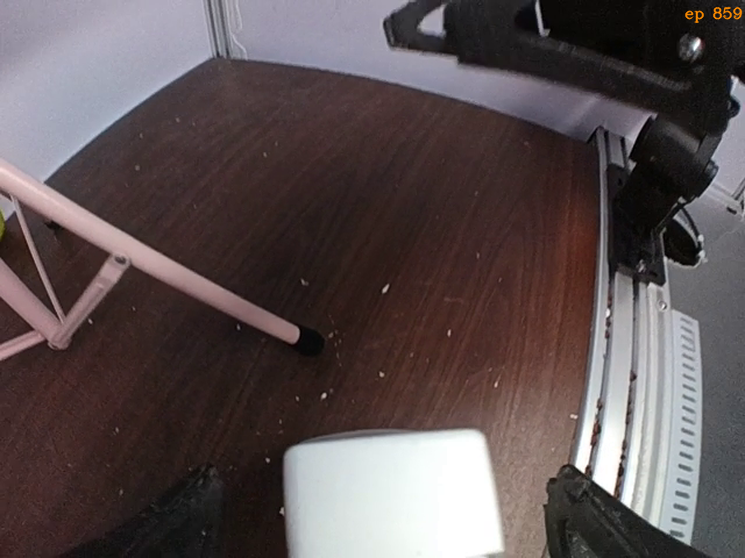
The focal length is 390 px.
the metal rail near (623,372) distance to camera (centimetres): 29
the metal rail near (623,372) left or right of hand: right
